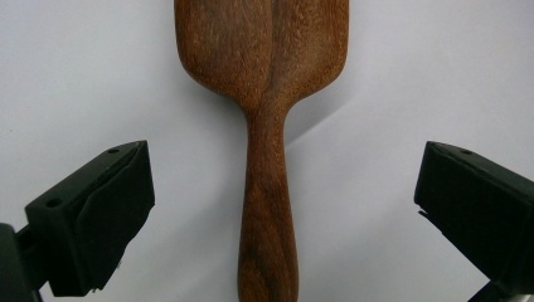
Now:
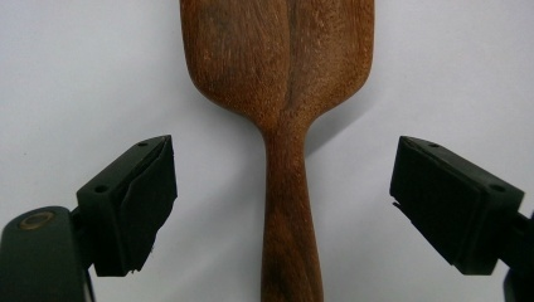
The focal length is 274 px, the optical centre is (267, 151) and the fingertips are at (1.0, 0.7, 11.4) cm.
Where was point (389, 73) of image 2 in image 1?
[364, 71]
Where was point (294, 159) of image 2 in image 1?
[273, 138]
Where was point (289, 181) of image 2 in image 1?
[268, 159]
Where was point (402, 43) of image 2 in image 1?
[376, 45]
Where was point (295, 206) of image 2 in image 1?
[273, 184]
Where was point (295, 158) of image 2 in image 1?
[275, 138]
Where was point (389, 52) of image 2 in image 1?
[364, 53]
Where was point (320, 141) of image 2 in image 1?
[299, 131]
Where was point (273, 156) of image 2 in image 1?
[254, 135]
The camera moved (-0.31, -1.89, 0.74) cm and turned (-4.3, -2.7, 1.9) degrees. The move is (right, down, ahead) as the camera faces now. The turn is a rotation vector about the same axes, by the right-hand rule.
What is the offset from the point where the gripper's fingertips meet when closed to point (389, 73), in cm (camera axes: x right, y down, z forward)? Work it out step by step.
Same point in image 1: (364, 71)
Lens distortion: small
Without the rotation = (364, 71) rotated by (4.3, 2.7, -1.9) degrees = (378, 43)
Parallax in y = 43 - 73 = -30 px
Pixels from centre = 43 - 151 = -108 px
Depth = (focal length * move down - pixels from centre * move ahead) / parallax = (274 * (-1.89) - (-108) * 0.74) / (-30) = (-517.86 - (-79.92)) / (-30) = -437.94 / (-30) = 14.6 cm
Right of the camera = (x - centre x) * depth / focal length = (389 - 267) * 14.6 / 274 = 6.5 cm
Down from the camera = (y - centre y) * depth / focal length = (73 - 151) * 14.6 / 274 = -4.2 cm
From the fingertips = (right, down, depth) - fingertips = (6.5, -4.2, 14.6) - (1.0, 0.7, 11.4) = (5.5, -4.9, 3.2) cm
Between the fingers? no
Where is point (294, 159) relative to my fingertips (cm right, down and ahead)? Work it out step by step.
Same point in image 1: (273, 138)
Lens distortion: small
Without the rotation = (273, 138) rotated by (4.3, 2.7, -1.9) degrees = (285, 117)
Parallax in y = 117 - 159 = -42 px
Pixels from centre = 117 - 151 = -34 px
Depth = (focal length * move down - pixels from centre * move ahead) / parallax = (274 * (-1.89) - (-34) * 0.74) / (-42) = (-517.86 - (-25.16)) / (-42) = -492.7 / (-42) = 11.7 cm
Right of the camera = (x - centre x) * depth / focal length = (294 - 267) * 11.7 / 274 = 1.2 cm
Down from the camera = (y - centre y) * depth / focal length = (159 - 151) * 11.7 / 274 = 0.3 cm
From the fingertips = (right, down, depth) - fingertips = (1.2, 0.3, 11.7) - (1.0, 0.7, 11.4) = (0.2, -0.4, 0.3) cm
Between the fingers? yes
